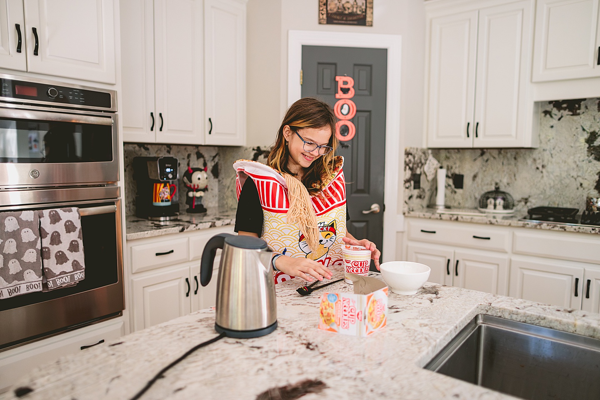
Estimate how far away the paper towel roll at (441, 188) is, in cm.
345.3
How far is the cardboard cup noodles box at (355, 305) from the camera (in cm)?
96.5
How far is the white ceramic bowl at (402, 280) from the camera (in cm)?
124.4
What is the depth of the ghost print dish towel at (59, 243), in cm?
185.5
